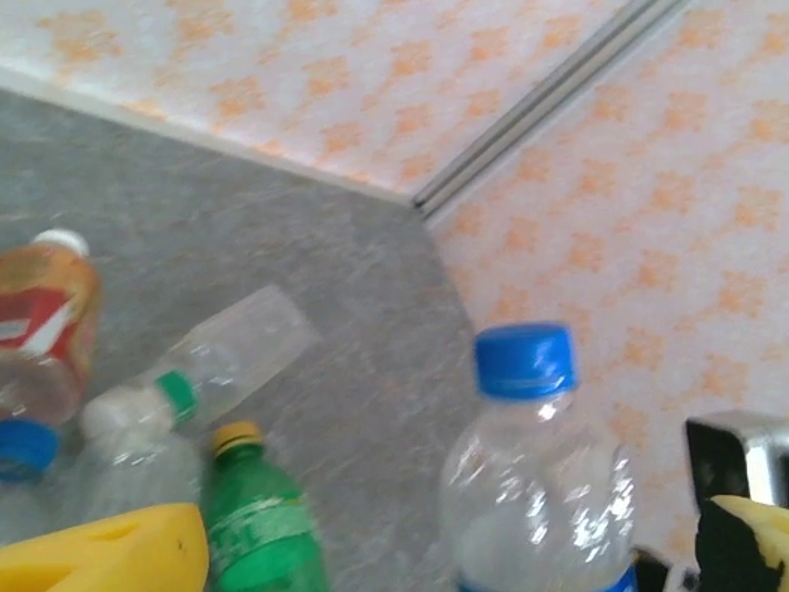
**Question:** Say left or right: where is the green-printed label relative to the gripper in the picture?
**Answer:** left

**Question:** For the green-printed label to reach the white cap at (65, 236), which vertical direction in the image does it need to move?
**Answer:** up

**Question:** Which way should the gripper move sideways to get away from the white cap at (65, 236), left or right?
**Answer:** right

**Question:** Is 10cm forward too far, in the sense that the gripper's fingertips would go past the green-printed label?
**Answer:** nope

